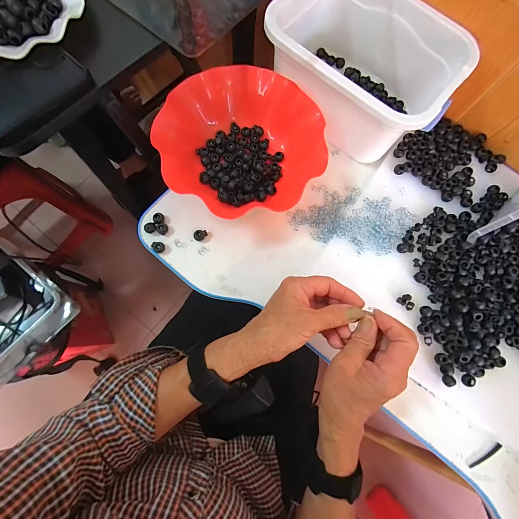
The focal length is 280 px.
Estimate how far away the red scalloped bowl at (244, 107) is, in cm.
40.2
